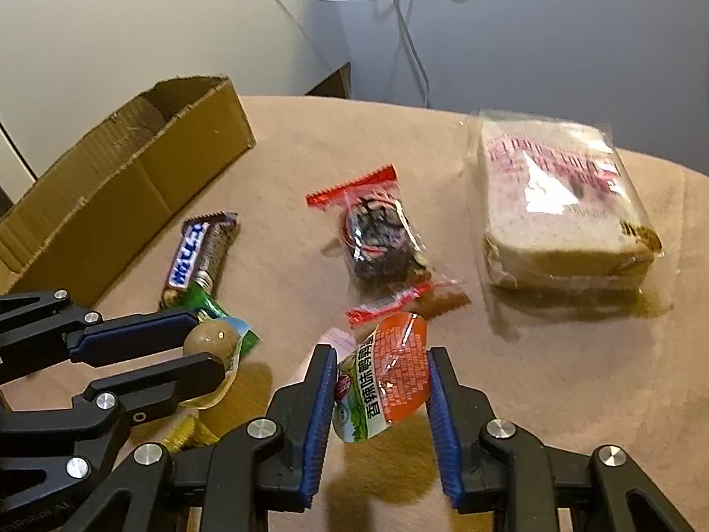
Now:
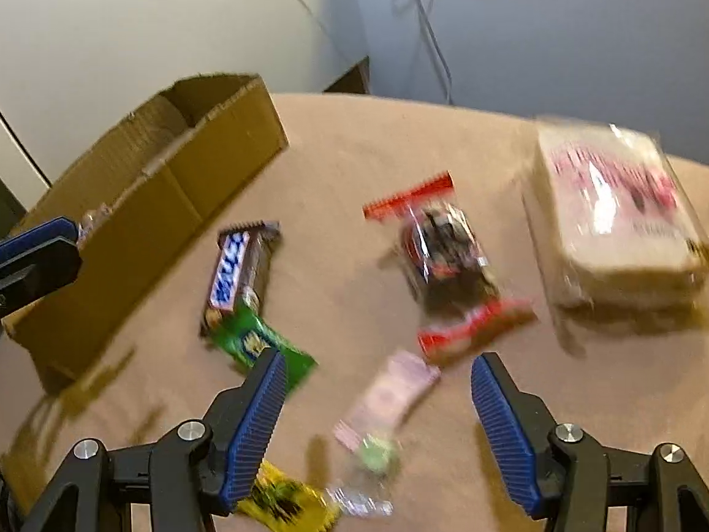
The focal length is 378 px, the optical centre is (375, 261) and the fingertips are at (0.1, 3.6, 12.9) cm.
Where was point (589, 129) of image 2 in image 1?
[533, 121]
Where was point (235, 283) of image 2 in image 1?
[191, 266]
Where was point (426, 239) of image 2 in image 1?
[359, 224]
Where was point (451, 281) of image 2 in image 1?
[383, 263]
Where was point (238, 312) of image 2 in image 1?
[191, 292]
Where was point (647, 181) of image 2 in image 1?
[588, 169]
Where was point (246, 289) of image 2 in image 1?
[201, 272]
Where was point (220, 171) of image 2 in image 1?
[189, 166]
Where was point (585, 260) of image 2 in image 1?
[513, 242]
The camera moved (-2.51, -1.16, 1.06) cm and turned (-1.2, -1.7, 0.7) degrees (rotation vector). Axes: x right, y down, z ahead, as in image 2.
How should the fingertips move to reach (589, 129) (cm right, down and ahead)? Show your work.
In image 1: (533, 121)
Lens distortion: too large to triangulate
Estimated depth ≈ 18.2 cm
Right of the camera ≈ 12.3 cm
Down from the camera ≈ -7.6 cm
From the fingertips = (right, down, depth) − fingertips = (12.3, -7.6, 18.2) − (0.1, 3.6, 12.9) = (12.2, -11.2, 5.3) cm
If I closed now, would that point be between the fingertips? no
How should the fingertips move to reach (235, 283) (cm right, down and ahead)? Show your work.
In image 1: (191, 266)
Lens distortion: too large to triangulate
Estimated depth ≈ 18.6 cm
Right of the camera ≈ -7.2 cm
Down from the camera ≈ 1.1 cm
From the fingertips = (right, down, depth) − fingertips = (-7.2, 1.1, 18.6) − (0.1, 3.6, 12.9) = (-7.3, -2.5, 5.7) cm
If I closed now, would that point be between the fingertips? no
